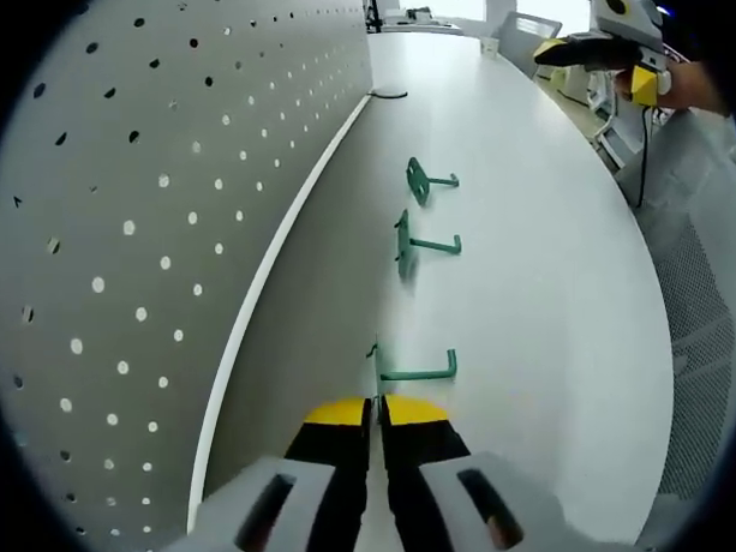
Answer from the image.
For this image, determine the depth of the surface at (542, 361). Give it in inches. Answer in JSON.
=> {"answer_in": 4.6}
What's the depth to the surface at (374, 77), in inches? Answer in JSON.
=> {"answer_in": 15.4}
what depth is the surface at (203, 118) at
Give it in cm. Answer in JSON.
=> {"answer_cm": 8.7}
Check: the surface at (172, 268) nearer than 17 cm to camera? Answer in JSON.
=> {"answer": true}
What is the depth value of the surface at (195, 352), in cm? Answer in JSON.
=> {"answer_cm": 10.9}
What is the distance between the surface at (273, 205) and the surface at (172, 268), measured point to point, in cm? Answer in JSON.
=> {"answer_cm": 9.0}
